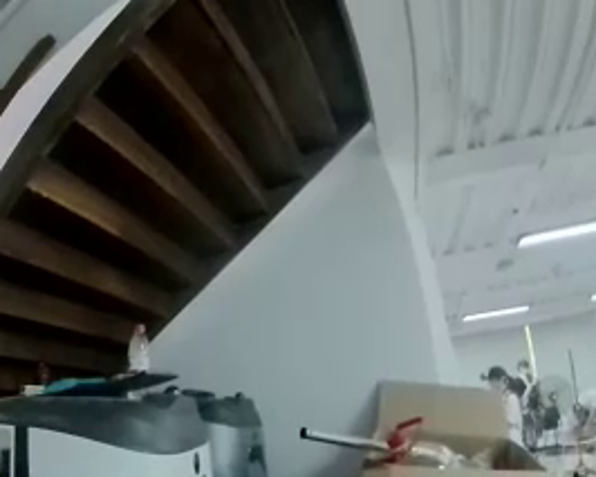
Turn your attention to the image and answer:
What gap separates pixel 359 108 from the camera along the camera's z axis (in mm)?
2112

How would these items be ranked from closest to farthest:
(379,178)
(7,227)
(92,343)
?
(7,227) → (92,343) → (379,178)

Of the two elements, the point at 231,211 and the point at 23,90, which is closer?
the point at 23,90

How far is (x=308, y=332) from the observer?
1770mm

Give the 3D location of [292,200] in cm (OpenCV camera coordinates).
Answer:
(-2.8, -21.8, 206.0)

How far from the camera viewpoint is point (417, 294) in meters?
1.784

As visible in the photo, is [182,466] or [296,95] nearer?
[182,466]

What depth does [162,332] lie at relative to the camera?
187.3cm

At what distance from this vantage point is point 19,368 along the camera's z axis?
48.95 inches

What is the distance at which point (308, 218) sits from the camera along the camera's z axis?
6.587ft

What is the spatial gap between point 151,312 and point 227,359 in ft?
1.672

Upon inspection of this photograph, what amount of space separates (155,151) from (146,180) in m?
0.146

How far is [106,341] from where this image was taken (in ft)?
5.394

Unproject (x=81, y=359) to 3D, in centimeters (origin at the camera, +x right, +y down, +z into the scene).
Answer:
(-116.6, 65.2, 152.0)

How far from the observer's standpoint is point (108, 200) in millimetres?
1263

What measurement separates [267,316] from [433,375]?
875mm

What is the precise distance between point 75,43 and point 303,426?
6.548ft

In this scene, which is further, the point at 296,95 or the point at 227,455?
the point at 296,95

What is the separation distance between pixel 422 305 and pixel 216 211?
3.730 ft

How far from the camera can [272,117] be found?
1.619 m

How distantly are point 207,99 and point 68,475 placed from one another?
4.727ft

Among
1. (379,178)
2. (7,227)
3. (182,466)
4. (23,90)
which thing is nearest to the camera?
(182,466)

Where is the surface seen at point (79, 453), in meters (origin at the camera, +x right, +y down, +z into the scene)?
(-0.359, 0.377, 0.424)
